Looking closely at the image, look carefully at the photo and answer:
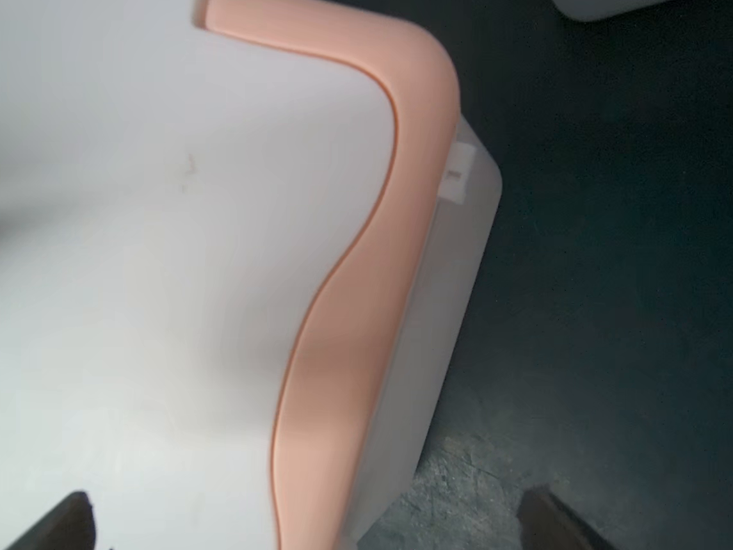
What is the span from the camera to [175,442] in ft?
0.419

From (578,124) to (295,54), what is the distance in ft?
0.672

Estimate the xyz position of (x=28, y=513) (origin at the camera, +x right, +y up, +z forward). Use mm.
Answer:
(-115, -76, 129)

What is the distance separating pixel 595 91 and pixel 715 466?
188 mm

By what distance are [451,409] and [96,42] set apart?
26.0 centimetres

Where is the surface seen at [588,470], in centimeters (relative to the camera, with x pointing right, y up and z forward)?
(11.6, -9.9, 25.6)

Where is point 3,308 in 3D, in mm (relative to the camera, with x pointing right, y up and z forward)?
(-122, -11, 126)

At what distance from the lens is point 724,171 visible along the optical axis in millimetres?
241

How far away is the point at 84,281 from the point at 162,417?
48mm

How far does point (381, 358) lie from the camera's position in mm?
127

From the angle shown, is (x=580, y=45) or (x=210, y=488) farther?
(x=580, y=45)

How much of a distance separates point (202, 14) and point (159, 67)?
1.9 centimetres

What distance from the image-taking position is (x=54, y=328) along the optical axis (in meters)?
0.126

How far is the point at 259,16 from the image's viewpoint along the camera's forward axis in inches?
4.61

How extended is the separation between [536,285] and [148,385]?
22.1 cm

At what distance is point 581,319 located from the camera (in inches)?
10.29

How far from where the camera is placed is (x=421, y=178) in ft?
0.401

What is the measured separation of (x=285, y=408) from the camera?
12.6 centimetres

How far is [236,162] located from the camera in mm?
120

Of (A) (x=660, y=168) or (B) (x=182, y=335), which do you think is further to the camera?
(A) (x=660, y=168)
